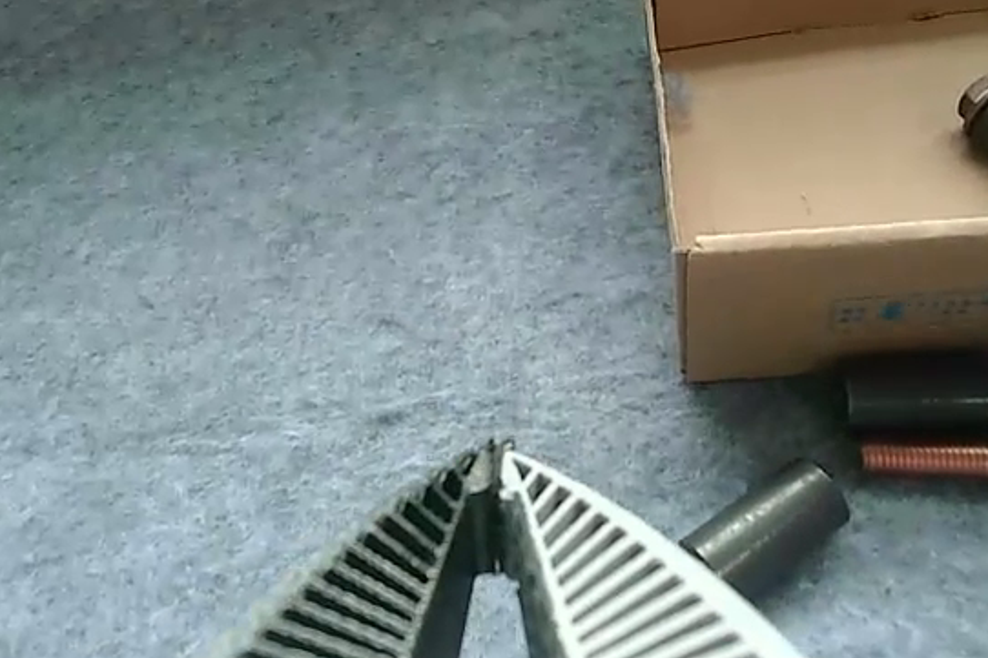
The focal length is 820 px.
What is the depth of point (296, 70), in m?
0.335
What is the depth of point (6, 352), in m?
0.267
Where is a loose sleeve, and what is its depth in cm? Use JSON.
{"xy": [762, 525], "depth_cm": 17.7}
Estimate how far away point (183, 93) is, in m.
0.338
